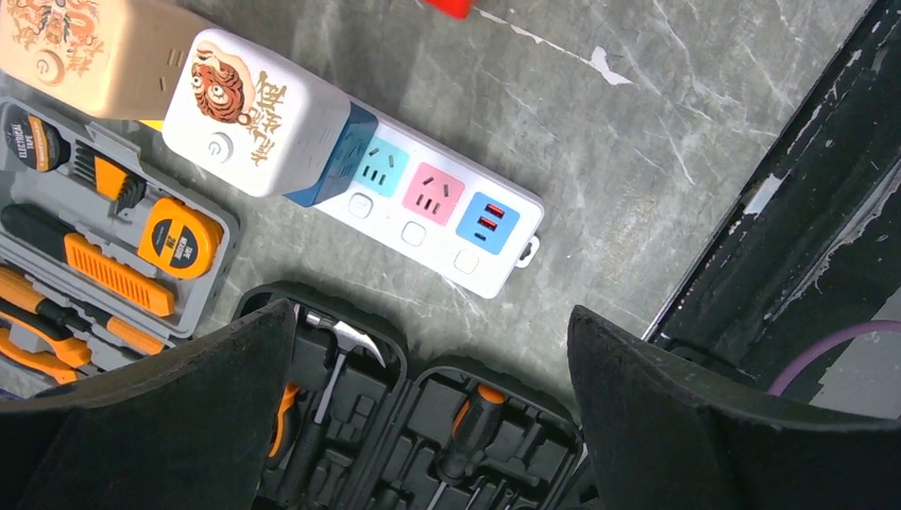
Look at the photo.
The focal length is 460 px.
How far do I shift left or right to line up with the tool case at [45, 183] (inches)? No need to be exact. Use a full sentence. Centering the tool tip on the tool case at [45, 183] calls for a sideways translation of 13 in left.
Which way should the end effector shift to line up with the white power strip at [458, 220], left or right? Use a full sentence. From the hand's current position, the white power strip at [458, 220] is to the right.
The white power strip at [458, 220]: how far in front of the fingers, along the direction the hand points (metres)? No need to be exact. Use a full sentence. For the fingertips to be even with the white power strip at [458, 220], the arm must advance 0.14 m.
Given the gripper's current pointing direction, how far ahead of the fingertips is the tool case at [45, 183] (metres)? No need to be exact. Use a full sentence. The fingertips would draw even with the tool case at [45, 183] after a forward move of 0.20 m.
